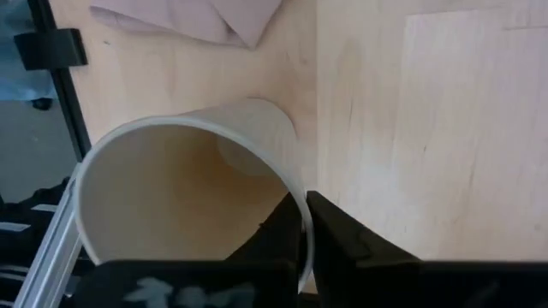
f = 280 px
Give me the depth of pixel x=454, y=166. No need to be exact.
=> roughly 17 cm
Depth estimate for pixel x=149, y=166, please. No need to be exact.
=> roughly 12 cm
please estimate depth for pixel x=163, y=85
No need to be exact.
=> roughly 19 cm
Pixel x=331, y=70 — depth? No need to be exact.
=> roughly 17 cm
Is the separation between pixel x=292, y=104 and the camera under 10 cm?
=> nope
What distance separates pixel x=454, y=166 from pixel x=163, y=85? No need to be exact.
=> roughly 20 cm
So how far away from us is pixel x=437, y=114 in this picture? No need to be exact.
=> roughly 16 cm
